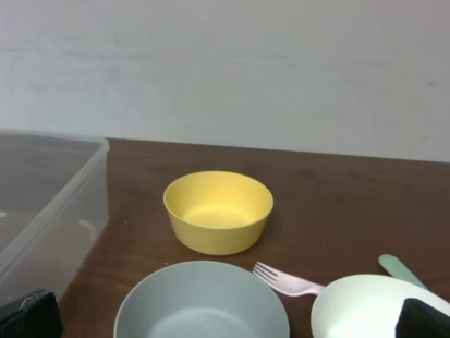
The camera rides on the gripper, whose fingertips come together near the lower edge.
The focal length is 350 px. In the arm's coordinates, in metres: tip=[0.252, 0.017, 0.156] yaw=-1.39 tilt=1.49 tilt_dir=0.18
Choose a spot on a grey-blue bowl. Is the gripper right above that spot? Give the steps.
Grey-blue bowl: at (202, 326)
Where the gripper would land: below the image
Offset right in the image ≈ -0.019 m
Offset up in the image ≈ 0.137 m
Image right, in the arm's axes = (cos(yaw), sin(yaw)) = (cos(-1.39), sin(-1.39)) = (0.180, -0.984)
Image up, in the arm's axes = (-sin(yaw), cos(yaw)) = (0.984, 0.180)
Move = offset right * image right + offset up * image up = -0.019 * (0.180, -0.984) + 0.137 * (0.984, 0.180) = (0.131, 0.043) m
Goal = tip + move = (0.252, 0.017) + (0.131, 0.043) = (0.383, 0.060) m
Distance to move = sqrt(0.131^2 + 0.043^2) = 0.138 m
Lined up (within 0.02 m)? 0.138 >= 0.02, so no
